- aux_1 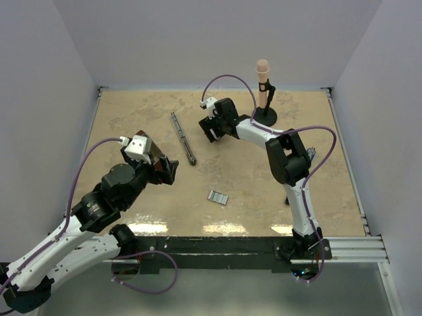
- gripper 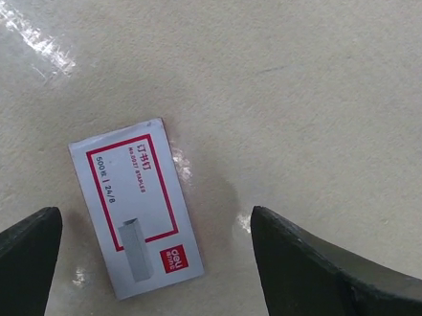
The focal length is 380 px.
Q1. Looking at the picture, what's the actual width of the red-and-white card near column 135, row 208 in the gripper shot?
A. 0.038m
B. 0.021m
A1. A. 0.038m

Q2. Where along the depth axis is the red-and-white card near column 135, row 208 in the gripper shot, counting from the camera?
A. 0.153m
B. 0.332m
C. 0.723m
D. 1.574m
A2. A. 0.153m

